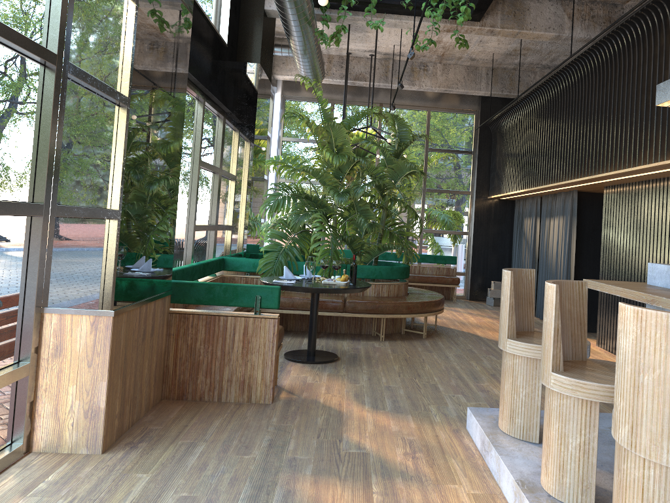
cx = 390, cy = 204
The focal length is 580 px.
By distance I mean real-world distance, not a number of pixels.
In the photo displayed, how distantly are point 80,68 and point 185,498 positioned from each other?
7.62 feet

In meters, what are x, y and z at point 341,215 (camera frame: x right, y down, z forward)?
(-0.66, 0.14, 7.85)

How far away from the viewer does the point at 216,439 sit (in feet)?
11.4

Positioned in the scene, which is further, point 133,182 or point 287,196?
point 287,196

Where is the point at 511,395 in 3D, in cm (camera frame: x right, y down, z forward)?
(72, 113, 345)

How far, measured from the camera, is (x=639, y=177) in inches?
244

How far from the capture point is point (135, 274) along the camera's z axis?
3.50m

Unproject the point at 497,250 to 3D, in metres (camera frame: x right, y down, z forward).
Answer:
(2.12, 0.90, 11.47)

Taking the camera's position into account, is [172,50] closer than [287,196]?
Yes

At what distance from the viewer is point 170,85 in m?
3.90

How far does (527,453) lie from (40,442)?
2.65m

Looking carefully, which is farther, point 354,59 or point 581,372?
point 354,59

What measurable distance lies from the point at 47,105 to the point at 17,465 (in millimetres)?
1879

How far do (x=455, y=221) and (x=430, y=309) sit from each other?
4742 mm

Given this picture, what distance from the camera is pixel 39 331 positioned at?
3.16m

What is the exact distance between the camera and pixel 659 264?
12.9 ft

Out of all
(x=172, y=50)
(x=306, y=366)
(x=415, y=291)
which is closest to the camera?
(x=172, y=50)

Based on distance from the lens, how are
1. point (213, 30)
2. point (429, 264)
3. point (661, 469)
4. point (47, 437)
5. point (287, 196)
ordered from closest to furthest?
point (661, 469)
point (47, 437)
point (213, 30)
point (287, 196)
point (429, 264)

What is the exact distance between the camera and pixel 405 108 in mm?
11618

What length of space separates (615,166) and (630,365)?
14.7 feet

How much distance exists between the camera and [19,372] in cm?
300

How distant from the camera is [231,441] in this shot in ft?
11.4

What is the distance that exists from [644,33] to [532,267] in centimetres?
513
